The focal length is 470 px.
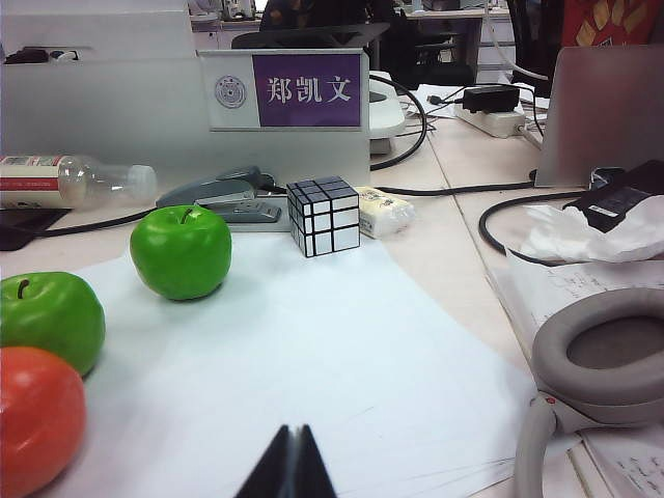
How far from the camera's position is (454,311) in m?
0.379

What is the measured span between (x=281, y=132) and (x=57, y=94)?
0.270 metres

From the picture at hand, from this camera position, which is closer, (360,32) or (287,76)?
(287,76)

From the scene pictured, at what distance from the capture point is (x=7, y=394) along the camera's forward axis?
221mm

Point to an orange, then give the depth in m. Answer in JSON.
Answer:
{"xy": [36, 420], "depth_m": 0.225}

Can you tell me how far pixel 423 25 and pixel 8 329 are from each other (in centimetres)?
394.7

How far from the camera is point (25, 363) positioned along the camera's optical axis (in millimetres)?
237

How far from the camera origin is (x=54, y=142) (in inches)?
23.47

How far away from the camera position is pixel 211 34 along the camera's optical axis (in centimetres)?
344.8

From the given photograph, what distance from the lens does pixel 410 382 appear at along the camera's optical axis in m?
0.313

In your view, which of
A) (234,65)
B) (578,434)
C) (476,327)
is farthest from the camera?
(234,65)

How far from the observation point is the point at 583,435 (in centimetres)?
26.8

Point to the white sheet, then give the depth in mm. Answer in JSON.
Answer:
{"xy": [311, 352], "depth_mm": 342}

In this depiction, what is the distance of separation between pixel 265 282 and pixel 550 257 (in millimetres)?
263

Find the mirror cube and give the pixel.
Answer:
[324,216]

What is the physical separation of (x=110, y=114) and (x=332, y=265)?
13.58 inches

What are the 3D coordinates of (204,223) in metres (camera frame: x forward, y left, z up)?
(0.384, 0.108, 0.019)

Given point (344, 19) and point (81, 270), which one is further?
point (344, 19)

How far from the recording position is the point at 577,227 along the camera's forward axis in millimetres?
442

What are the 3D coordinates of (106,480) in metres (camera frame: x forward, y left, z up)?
(0.258, 0.126, -0.127)
